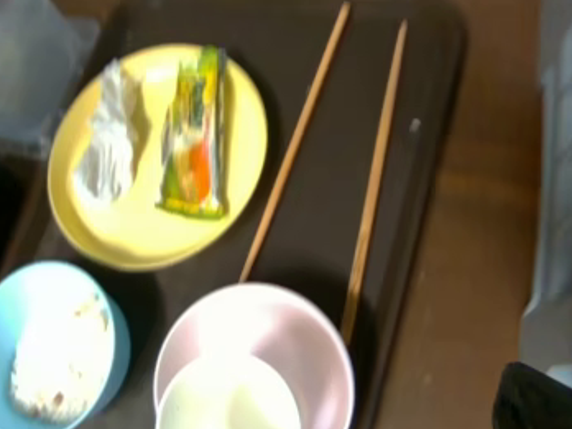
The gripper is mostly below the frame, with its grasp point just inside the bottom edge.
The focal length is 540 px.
How far is it, along the gripper's heading, from the fingertips to the yellow plate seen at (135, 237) (centimetres)?
29.7
lateral offset of the yellow plate from the gripper fingers (centimetres)? Use signs: + is right.
-6.7
